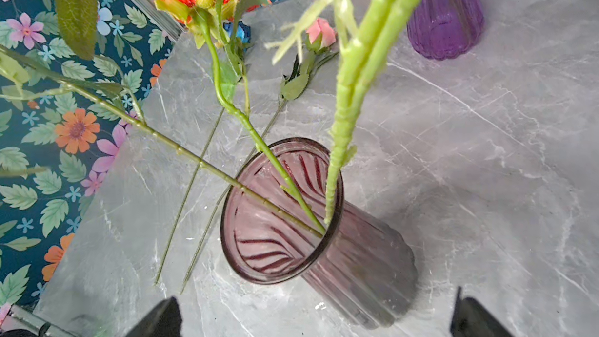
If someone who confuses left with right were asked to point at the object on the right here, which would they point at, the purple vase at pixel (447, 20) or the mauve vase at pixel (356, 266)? The mauve vase
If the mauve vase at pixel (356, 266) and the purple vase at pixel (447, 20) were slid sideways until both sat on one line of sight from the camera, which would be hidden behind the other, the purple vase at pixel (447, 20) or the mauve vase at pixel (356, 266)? The purple vase
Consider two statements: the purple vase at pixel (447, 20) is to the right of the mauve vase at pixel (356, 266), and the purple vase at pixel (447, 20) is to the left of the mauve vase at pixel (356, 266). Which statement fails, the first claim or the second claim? The second claim
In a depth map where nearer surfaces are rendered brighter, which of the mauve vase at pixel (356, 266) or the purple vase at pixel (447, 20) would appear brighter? The mauve vase
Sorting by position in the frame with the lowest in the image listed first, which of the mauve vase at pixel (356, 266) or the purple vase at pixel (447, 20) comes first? The mauve vase
